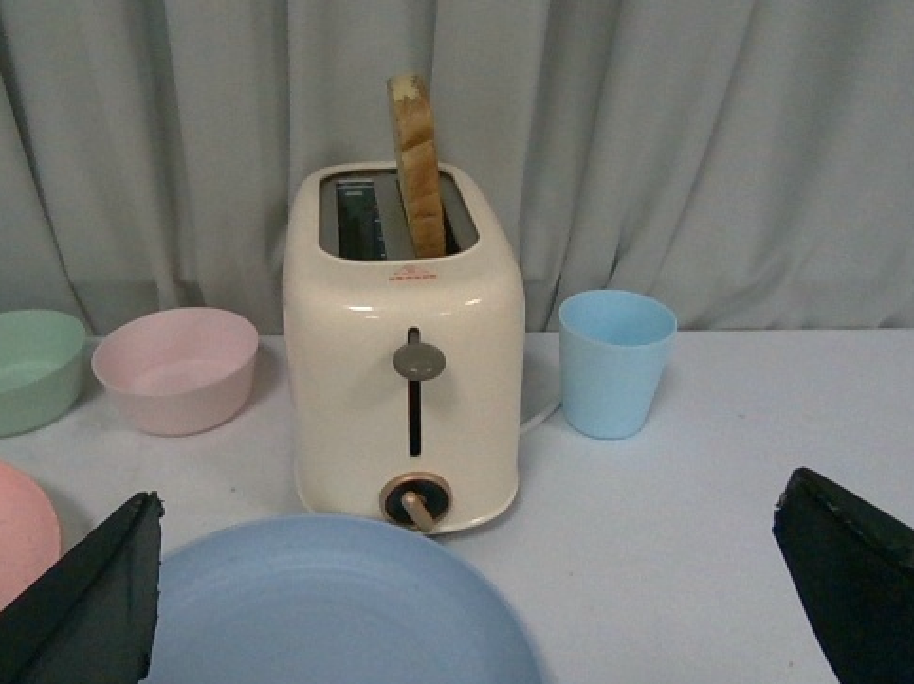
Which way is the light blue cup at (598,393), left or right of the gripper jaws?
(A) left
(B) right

B

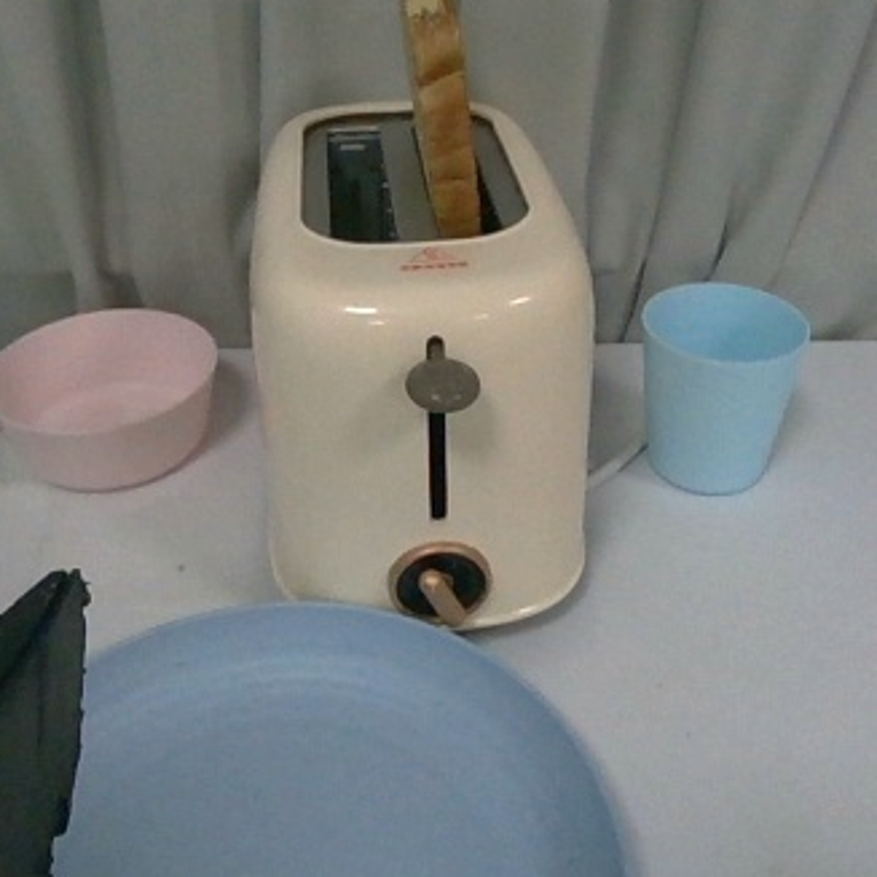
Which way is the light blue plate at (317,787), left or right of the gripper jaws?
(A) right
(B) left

B

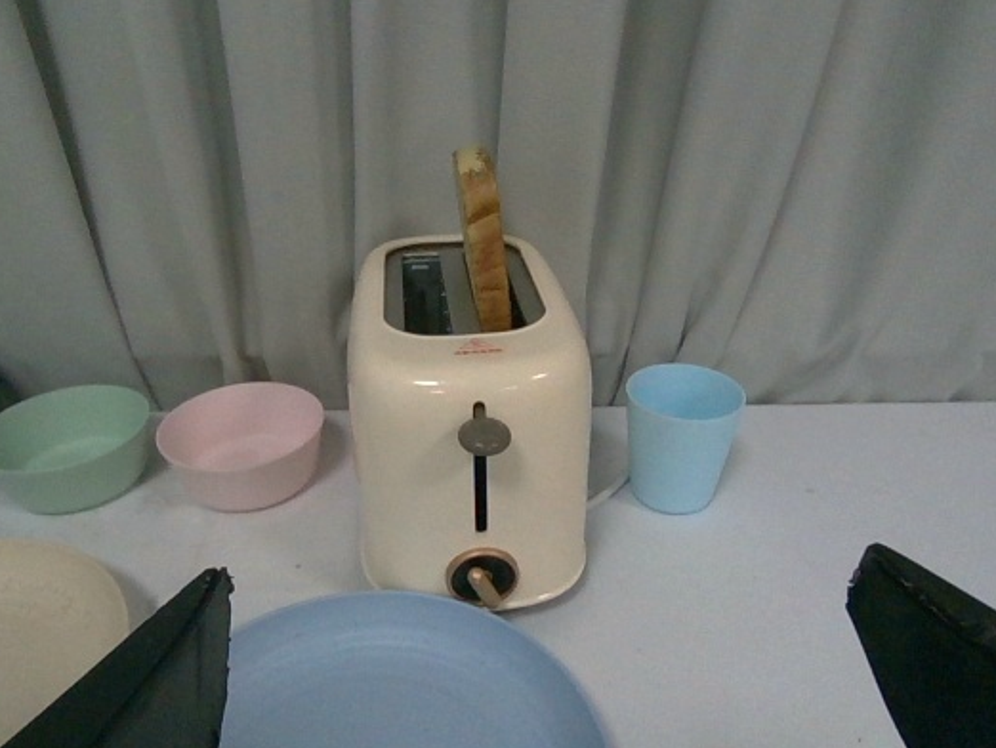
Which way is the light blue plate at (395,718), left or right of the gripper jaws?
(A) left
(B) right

A

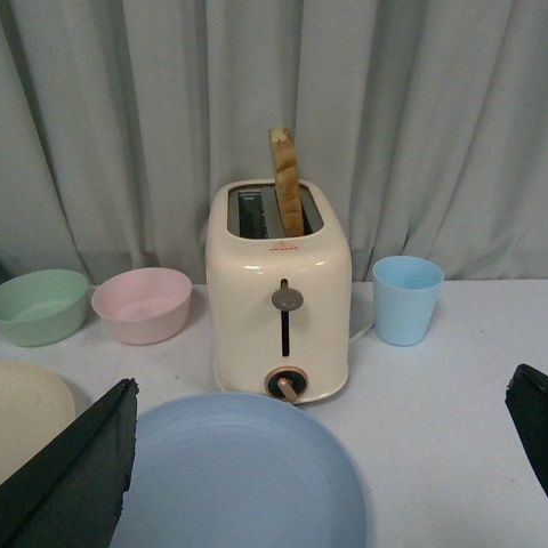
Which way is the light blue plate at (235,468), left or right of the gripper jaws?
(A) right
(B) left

B

